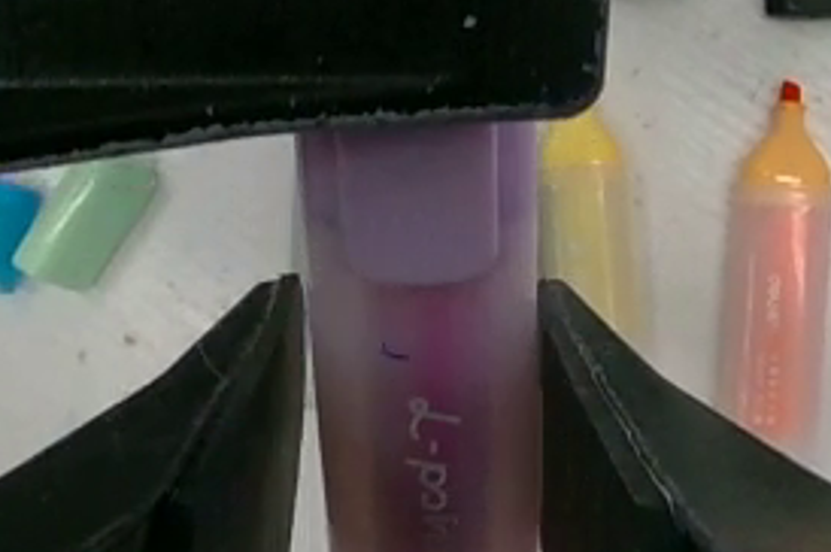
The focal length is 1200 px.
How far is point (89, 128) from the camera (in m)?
0.090
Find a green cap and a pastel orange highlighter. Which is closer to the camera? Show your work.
Green cap: at (98, 201), depth ≈ 32.8 cm
Pastel orange highlighter: at (783, 192), depth ≈ 28.9 cm
Compare the depths: 28.9 < 32.8
Answer: pastel orange highlighter
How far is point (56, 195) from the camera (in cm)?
32.7
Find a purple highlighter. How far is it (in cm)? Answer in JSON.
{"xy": [420, 216], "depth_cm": 11.4}
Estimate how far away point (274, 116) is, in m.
0.095
